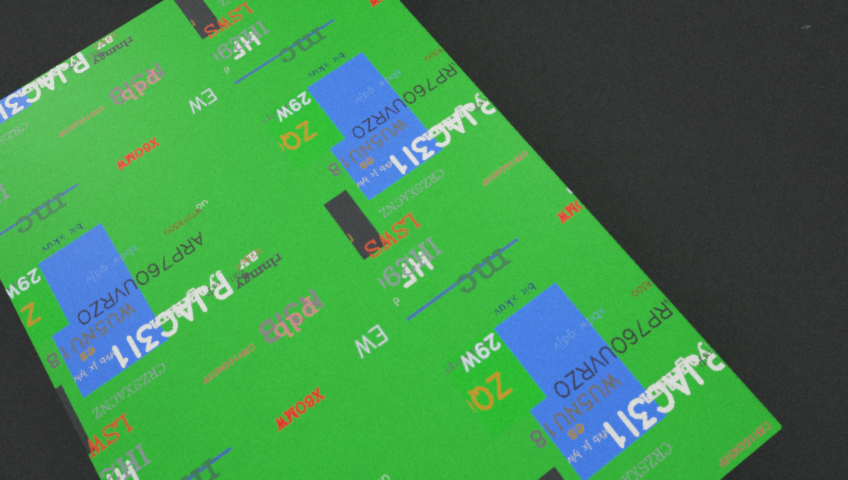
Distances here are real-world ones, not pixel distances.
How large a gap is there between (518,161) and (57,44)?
196 mm

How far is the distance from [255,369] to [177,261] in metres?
0.042

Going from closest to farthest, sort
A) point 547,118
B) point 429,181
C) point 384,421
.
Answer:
point 384,421
point 429,181
point 547,118

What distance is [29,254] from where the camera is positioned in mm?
202

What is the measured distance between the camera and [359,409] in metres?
0.179

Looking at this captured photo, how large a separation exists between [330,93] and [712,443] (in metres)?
0.152

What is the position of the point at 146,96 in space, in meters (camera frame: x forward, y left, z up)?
(0.217, 0.092, 0.048)

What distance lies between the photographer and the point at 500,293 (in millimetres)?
186

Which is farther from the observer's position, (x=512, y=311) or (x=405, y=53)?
(x=405, y=53)

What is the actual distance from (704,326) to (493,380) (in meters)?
0.076

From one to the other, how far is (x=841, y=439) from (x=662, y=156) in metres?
0.103

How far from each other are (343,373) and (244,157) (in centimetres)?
7.6

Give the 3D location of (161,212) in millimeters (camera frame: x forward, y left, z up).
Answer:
(203, 82, 9)

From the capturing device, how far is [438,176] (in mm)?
199

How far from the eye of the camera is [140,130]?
213mm

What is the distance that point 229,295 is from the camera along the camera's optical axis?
19.2 cm

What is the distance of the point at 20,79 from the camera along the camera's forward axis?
10.21 inches

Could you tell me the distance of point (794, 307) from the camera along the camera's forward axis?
0.207 m

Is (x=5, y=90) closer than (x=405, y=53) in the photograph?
No

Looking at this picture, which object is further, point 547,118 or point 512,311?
point 547,118

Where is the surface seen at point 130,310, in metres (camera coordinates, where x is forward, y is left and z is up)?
(0.193, 0.087, -0.021)

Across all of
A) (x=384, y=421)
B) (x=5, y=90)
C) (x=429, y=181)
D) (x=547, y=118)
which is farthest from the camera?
(x=5, y=90)

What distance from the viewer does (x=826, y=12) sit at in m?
0.240
